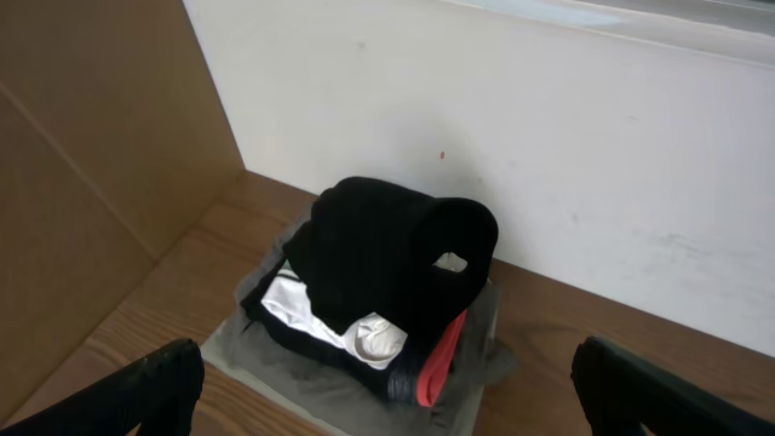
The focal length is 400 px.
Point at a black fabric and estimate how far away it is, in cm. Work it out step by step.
Pixel: (365, 250)
Edges: (288, 242), (484, 283)
Span in pixels = sqrt((484 - 288)^2 + (283 - 242)^2) = 200 px
True span ≈ 22.3 cm
Distance = focal length * true span / span in pixels = 400 * 22.3 / 200 = 44.6 cm
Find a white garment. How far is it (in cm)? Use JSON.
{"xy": [372, 339], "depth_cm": 43.1}
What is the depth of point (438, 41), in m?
0.390
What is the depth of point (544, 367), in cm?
50.5
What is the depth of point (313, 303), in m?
0.434
